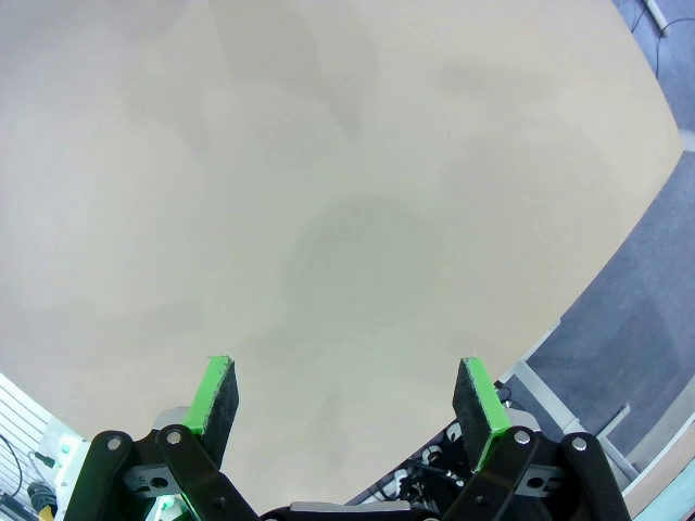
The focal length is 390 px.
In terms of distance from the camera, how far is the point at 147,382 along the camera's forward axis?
26.9 cm

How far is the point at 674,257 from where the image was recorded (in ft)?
4.66

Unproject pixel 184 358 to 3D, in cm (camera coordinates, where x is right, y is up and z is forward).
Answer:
(-12.2, -6.5, 26.7)

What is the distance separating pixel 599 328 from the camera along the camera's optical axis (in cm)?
145.9

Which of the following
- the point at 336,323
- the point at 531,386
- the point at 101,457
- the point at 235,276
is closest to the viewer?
the point at 101,457

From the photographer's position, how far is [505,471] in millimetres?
76

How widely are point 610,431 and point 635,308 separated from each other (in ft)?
2.67

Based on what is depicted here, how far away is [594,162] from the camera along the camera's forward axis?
269 mm

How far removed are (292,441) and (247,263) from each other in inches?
6.29

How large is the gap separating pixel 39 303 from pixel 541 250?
1.298ft

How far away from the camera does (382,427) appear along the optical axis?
31.8 cm

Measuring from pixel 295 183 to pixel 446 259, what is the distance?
4.67 inches

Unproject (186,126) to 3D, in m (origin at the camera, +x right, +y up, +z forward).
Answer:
(-0.101, 0.089, 0.217)

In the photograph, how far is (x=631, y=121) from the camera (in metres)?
0.26

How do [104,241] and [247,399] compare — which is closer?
[104,241]

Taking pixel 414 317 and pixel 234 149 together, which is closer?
pixel 234 149

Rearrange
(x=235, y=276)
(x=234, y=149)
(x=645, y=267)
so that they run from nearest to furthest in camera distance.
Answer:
(x=234, y=149)
(x=235, y=276)
(x=645, y=267)

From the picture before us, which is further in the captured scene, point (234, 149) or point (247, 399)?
point (247, 399)

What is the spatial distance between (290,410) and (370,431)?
0.241ft

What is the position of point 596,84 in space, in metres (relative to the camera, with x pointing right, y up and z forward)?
(0.200, 0.151, 0.247)

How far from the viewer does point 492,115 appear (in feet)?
0.80

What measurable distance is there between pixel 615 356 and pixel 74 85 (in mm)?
2051

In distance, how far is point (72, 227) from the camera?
22.2 cm
